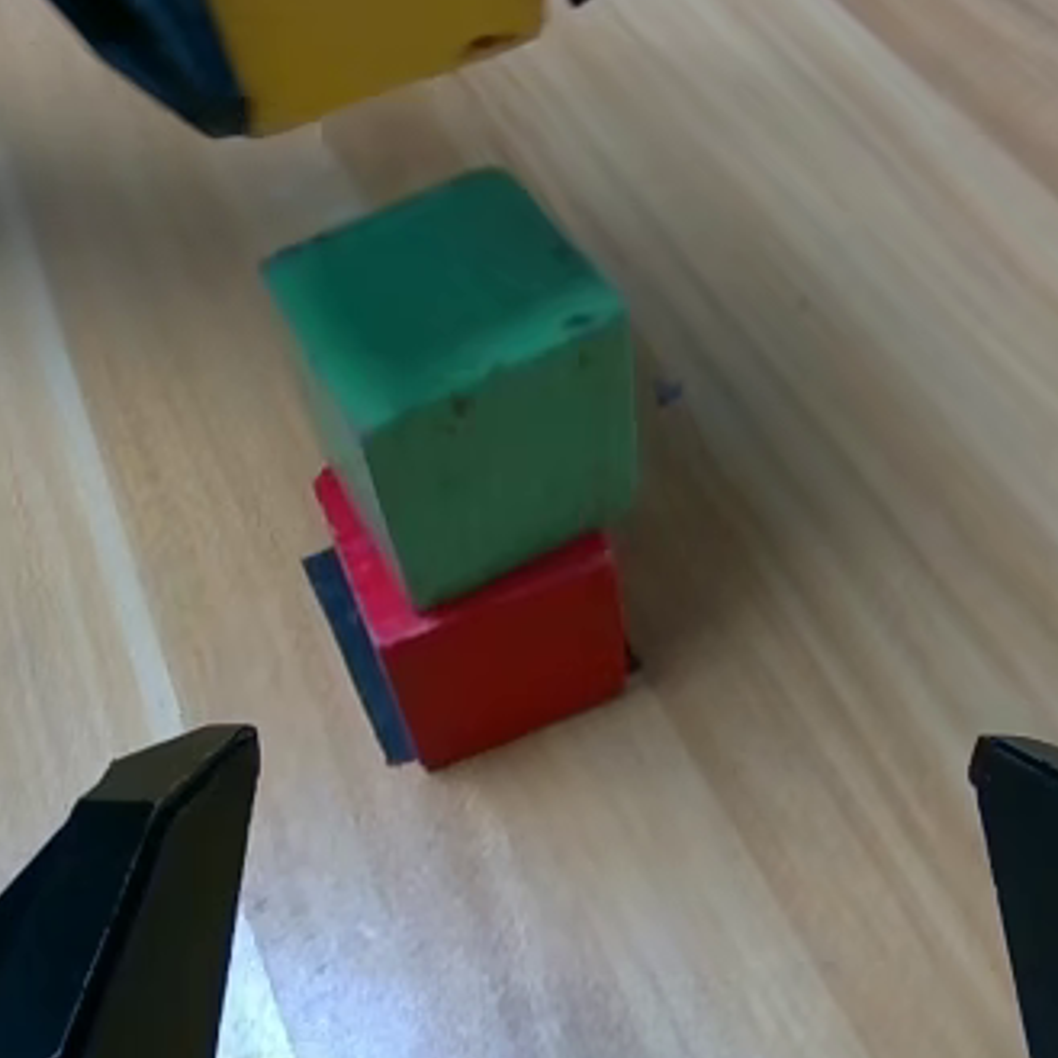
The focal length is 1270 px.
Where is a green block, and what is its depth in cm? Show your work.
Pixel: (467, 352)
Endpoints: (399, 202), (547, 548)
Size in pixels = √((547 - 399)² + (548 - 202)²) = 376 px
Actual size ≈ 5.5 cm
Distance from the camera = focal length · actual size / size in pixels = 1270 · 5.5 / 376 = 18.6 cm
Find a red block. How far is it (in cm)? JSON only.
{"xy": [522, 651], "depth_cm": 20.9}
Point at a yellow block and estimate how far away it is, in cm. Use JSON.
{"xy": [329, 24], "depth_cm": 13.3}
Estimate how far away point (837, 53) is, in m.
0.323
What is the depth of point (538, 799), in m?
0.219
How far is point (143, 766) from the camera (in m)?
0.114
